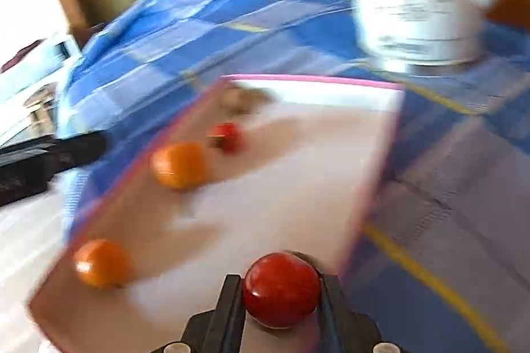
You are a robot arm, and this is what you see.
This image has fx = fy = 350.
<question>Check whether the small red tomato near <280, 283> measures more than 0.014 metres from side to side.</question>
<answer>Yes.</answer>
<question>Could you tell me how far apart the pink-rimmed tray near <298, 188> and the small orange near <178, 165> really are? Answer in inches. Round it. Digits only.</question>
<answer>4</answer>
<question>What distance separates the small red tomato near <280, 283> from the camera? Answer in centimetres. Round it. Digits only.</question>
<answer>11</answer>
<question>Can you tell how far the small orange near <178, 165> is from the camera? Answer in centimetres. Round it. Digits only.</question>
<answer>26</answer>
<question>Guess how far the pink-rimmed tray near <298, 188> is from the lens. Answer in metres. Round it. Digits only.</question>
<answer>0.26</answer>
